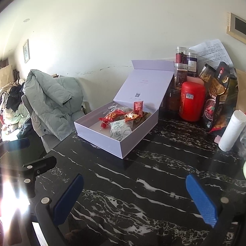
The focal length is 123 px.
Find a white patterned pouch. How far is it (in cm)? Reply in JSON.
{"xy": [121, 127], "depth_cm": 36.9}
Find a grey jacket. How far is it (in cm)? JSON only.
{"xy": [54, 103], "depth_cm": 75.1}
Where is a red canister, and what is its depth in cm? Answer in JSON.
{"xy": [192, 100], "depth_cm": 41.6}
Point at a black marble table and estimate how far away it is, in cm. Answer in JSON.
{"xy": [145, 179], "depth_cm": 27.6}
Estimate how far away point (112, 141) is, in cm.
31.5
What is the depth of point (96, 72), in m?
0.800
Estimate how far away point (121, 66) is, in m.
0.696
